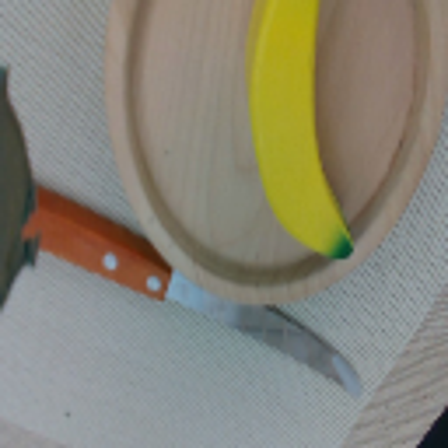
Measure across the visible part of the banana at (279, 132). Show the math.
Actual span ≈ 2.1 cm
Edges: (252, 136), (314, 127)
Apparent span = sqrt((314 - 252)^2 + (136 - 127)^2) = 63 px
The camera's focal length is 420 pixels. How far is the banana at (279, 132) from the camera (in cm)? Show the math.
Depth = focal length * actual span / apparent span = 420 * 2.1 / 63 = 14.0 cm
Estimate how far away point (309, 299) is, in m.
0.202
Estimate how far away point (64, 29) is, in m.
0.158
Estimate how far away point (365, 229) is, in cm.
17.1
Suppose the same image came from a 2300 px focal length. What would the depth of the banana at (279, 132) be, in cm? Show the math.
Depth = focal length * actual span / apparent span = 2300 * 2.1 / 63 = 76.7 cm
